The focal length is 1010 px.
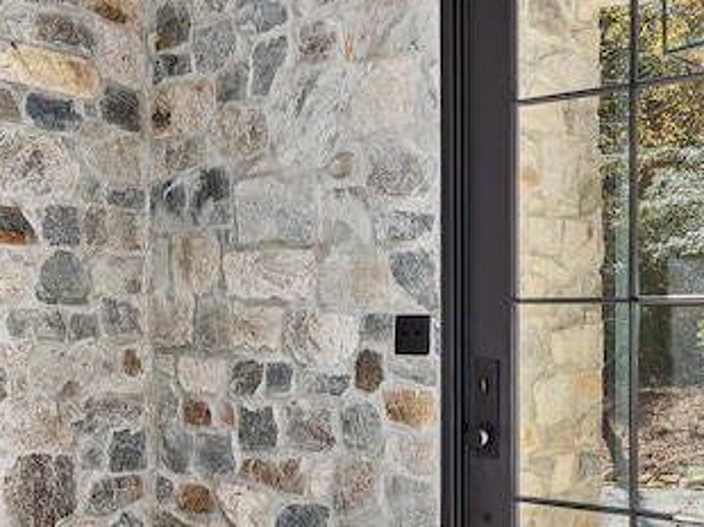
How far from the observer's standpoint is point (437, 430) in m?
2.63

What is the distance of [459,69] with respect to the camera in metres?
2.65

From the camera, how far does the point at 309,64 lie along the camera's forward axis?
9.67 ft

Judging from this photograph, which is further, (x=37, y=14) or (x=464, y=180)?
(x=37, y=14)

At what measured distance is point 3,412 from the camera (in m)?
2.98

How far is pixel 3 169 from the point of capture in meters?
3.02

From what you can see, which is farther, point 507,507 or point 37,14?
point 37,14

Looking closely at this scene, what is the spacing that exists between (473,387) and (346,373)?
0.39m

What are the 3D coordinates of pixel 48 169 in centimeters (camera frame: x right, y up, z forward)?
(-90, 28, 313)

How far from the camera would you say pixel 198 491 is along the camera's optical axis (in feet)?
10.5

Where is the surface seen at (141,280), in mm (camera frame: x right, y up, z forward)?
(-679, -58, 3364)

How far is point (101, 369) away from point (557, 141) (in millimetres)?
1622

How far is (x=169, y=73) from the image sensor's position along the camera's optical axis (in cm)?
336

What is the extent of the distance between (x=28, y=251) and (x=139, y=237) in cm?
40

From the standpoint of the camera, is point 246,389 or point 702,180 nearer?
point 702,180

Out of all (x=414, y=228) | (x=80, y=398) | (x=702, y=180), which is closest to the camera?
(x=702, y=180)

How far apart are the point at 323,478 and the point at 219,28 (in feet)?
4.65

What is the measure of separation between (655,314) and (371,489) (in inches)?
36.9

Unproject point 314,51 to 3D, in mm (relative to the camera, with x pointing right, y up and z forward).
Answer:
(-103, 605, 2937)

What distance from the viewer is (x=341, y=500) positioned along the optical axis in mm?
2812

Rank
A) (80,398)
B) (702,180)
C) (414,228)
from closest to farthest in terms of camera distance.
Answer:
(702,180) → (414,228) → (80,398)

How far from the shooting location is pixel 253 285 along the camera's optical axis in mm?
3054

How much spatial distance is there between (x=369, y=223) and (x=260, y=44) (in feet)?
2.29
